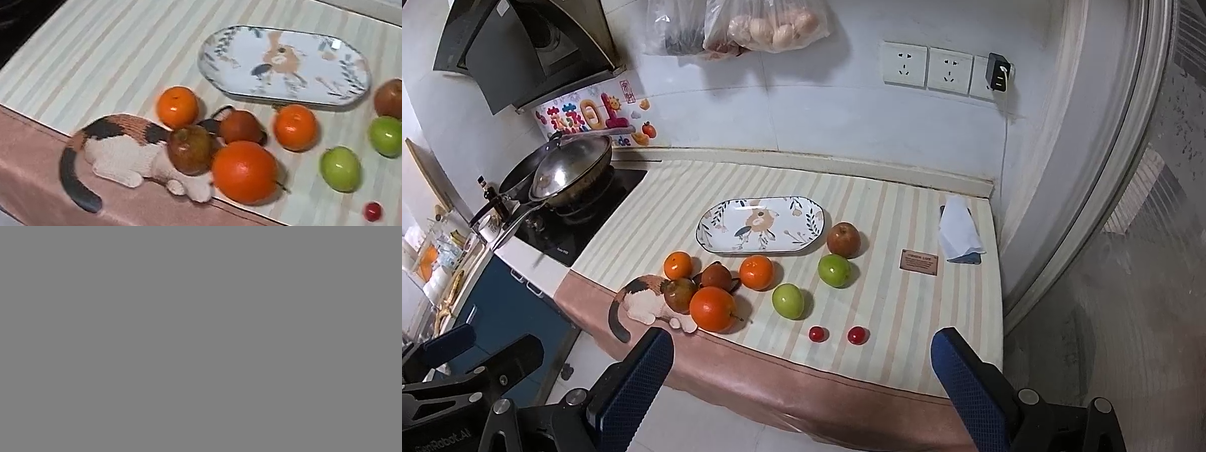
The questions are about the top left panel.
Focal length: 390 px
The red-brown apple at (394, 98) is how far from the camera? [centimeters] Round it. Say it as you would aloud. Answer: Fifty-five centimetres
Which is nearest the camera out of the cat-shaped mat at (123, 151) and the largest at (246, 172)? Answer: The largest
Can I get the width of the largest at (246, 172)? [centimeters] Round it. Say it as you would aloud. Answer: Eight centimetres
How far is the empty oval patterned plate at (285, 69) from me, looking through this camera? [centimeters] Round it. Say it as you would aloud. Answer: Sixty-four centimetres
